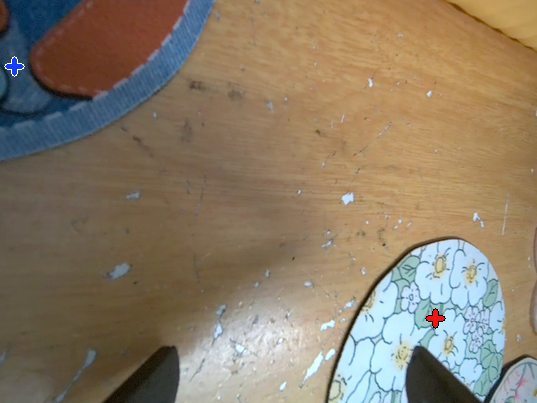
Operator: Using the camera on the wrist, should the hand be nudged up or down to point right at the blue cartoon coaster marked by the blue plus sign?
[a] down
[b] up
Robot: b
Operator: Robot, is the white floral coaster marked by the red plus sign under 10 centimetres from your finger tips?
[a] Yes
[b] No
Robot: b
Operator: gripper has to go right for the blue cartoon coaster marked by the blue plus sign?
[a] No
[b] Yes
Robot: a
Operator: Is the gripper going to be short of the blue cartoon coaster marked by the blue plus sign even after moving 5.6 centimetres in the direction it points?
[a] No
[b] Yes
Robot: a
